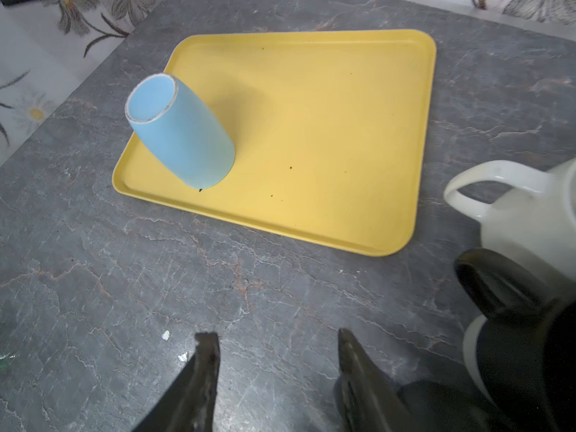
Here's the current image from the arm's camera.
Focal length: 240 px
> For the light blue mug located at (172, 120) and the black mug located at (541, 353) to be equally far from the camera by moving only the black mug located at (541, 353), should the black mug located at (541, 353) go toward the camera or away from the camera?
away from the camera
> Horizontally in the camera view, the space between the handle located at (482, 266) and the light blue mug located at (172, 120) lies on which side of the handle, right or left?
left
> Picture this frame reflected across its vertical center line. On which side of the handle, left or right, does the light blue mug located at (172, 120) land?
right
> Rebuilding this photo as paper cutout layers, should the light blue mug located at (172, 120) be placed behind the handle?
yes
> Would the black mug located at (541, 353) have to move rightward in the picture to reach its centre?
no
